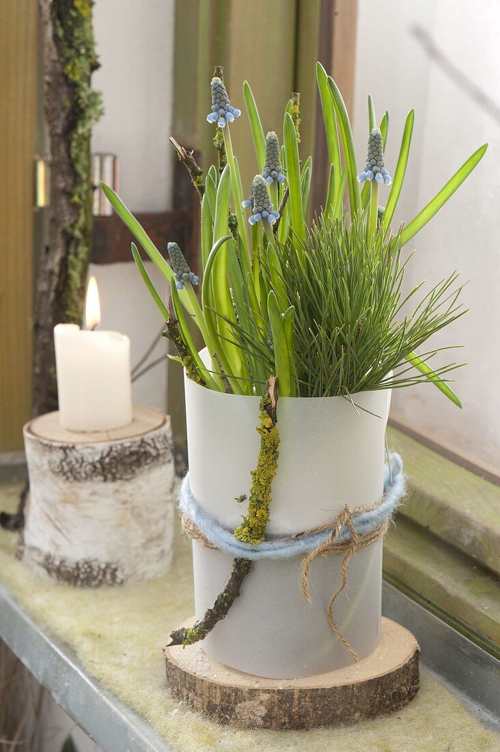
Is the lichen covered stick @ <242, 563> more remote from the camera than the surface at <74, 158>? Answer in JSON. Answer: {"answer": false}
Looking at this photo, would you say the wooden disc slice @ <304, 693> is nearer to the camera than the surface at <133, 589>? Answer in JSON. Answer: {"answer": true}
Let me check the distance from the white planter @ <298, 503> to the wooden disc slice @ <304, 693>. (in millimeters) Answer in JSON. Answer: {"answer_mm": 123}
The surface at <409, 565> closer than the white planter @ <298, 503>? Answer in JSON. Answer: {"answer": false}
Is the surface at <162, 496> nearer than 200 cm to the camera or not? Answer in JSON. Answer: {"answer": true}
